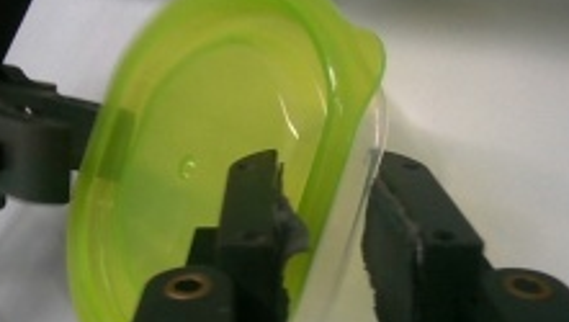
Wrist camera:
Checking: how far is the spot at (x=390, y=274) from the green lid located at (x=184, y=153) in mm? Roughly is fine. Format: JSON -> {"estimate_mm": 80}
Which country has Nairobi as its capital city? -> Kenya
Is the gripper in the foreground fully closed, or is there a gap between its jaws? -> There is a gap between the jaws, with the edge of a plastic object between them.
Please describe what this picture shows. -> A translucent lime-green plastic lid or container with a clear part beside it is held up on its side among dark mechanical gripper parts, against a pale surface.
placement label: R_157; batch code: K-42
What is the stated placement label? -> The placement label is R_157.
